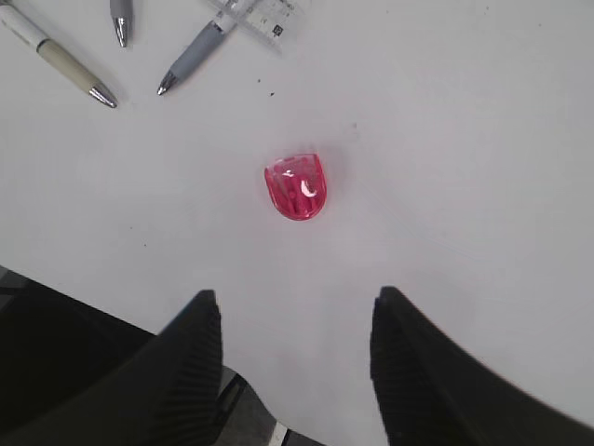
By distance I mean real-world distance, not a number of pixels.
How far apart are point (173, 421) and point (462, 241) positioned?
265 millimetres

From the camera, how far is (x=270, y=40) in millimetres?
281

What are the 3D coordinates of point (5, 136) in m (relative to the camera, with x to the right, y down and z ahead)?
(-0.190, -0.057, 0.299)

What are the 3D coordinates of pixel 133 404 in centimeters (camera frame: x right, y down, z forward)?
(-2.5, 2.8, 7.1)

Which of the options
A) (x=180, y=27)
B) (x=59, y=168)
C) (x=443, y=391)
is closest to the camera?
(x=443, y=391)

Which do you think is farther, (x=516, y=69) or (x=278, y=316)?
(x=278, y=316)

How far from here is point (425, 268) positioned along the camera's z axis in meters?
0.313

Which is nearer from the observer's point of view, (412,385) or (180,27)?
(412,385)

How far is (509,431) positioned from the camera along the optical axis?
0.062 m

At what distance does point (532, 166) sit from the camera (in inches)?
11.64

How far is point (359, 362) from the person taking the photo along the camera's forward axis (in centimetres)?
33.0

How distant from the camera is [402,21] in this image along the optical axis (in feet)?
0.912

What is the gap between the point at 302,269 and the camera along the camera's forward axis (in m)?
0.315

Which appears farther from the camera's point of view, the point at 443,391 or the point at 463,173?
the point at 463,173

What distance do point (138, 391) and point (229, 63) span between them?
246mm

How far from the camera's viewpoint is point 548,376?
32.9 cm

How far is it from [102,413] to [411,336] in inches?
2.21

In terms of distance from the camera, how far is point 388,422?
0.105 metres

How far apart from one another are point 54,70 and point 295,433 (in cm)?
30.4

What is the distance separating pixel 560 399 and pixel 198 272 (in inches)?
10.70

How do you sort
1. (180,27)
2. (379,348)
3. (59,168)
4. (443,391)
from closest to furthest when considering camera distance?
(443,391)
(379,348)
(180,27)
(59,168)

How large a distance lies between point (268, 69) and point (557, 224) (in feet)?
0.703

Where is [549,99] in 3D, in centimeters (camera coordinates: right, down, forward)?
(15.9, -7.8, 28.6)
